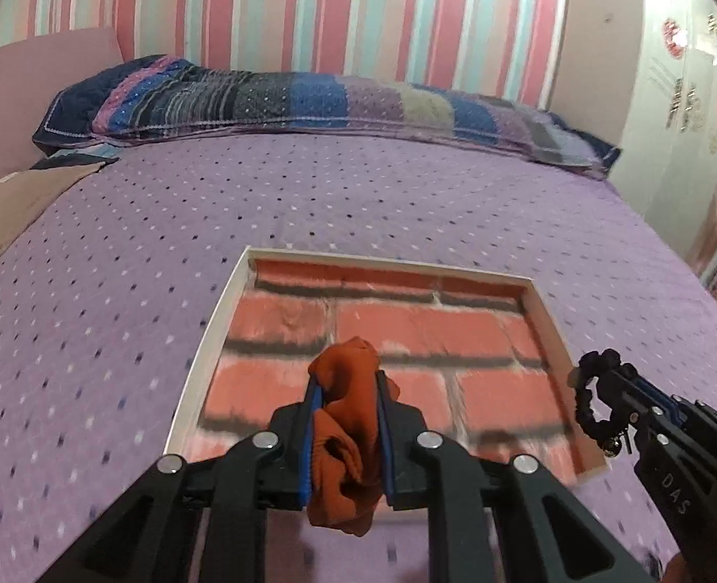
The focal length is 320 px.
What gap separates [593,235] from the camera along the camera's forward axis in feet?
1.82

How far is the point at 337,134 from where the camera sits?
787 mm

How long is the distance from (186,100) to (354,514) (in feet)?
3.41

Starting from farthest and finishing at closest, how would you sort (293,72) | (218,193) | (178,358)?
(293,72) → (218,193) → (178,358)

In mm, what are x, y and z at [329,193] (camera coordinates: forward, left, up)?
(499, 47, 160)

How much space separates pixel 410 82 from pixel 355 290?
1.38m

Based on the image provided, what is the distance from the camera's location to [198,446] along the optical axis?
18.9 cm

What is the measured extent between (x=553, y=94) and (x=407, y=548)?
1.93 metres

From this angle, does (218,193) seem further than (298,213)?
Yes

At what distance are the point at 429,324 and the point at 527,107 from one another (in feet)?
4.86

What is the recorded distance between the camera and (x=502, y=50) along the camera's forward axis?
1117 mm

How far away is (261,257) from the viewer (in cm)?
32.2

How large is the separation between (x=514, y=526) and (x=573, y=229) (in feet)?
2.25

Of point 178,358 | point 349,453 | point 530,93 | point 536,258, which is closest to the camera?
point 349,453

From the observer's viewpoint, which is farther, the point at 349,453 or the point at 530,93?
the point at 530,93

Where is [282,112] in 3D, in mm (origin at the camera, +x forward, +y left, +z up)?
(756, 202, 492)

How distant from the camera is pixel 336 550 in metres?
0.15

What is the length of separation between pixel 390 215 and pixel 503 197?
0.31m

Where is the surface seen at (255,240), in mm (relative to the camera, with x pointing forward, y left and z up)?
(386, 130, 65)

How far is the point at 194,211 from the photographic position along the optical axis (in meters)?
0.43

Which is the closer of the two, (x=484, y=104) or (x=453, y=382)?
(x=453, y=382)

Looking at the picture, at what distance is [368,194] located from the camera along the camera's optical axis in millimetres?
511

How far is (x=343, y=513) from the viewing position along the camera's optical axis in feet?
0.25
